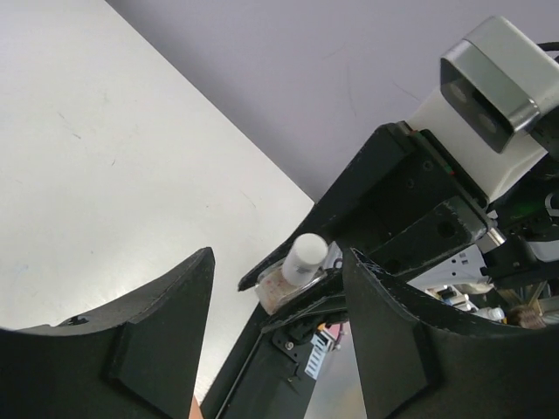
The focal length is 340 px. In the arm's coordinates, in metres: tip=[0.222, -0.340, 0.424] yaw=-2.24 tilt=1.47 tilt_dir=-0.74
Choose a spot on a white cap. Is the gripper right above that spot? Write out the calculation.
White cap: pixel (307, 253)
Going straight down, the gripper lands at: (99, 368)
Gap right in the image ≈ 0.015 m
Gap up in the image ≈ 0.005 m
Image right, in the arm's axes = (cos(yaw), sin(yaw)) = (cos(-2.24), sin(-2.24)) = (-0.620, -0.784)
Image up, in the arm's axes = (-sin(yaw), cos(yaw)) = (0.784, -0.620)
Move = gap right × image right + gap up × image up = 0.015 × (-0.620, -0.784) + 0.005 × (0.784, -0.620) = (-0.005, -0.015) m
Goal = tip + move = (0.222, -0.340) + (-0.005, -0.015) = (0.217, -0.355) m
Length of the move = √((-0.005)² + (-0.015)²) = 0.016 m
Lined up (within 0.02 m)? 0.016 < 0.02, so yes
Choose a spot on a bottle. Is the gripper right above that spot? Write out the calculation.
Bottle: pixel (282, 281)
Going straight down, the gripper lands at: (99, 368)
Gap right in the image ≈ 0.022 m
Gap up in the image ≈ 0.002 m
Image right, in the arm's axes = (cos(yaw), sin(yaw)) = (cos(-2.24), sin(-2.24)) = (-0.620, -0.784)
Image up, in the arm's axes = (-sin(yaw), cos(yaw)) = (0.784, -0.620)
Move = gap right × image right + gap up × image up = 0.022 × (-0.620, -0.784) + 0.002 × (0.784, -0.620) = (-0.012, -0.018) m
Goal = tip + move = (0.222, -0.340) + (-0.012, -0.018) = (0.210, -0.358) m
Length of the move = √((-0.012)² + (-0.018)²) = 0.022 m
Lined up (within 0.02 m)? 0.022 ≥ 0.02, so no
